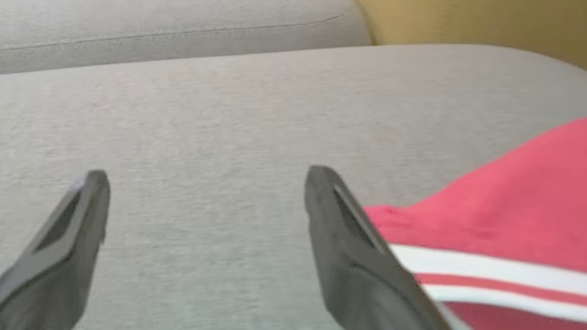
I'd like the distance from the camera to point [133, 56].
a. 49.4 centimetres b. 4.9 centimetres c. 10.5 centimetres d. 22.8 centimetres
a
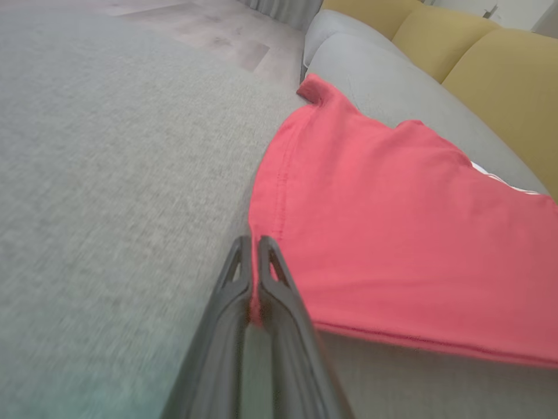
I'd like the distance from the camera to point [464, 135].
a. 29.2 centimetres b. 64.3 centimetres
b
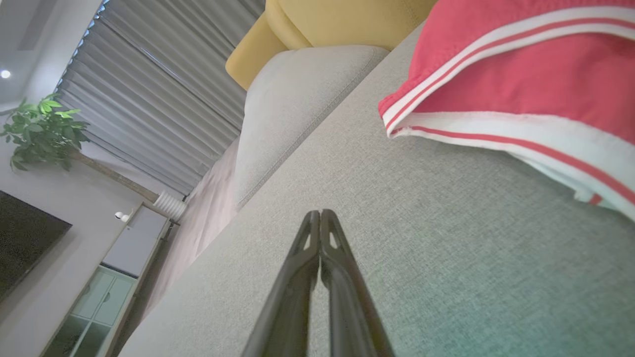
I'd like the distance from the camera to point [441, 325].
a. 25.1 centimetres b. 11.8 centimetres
b
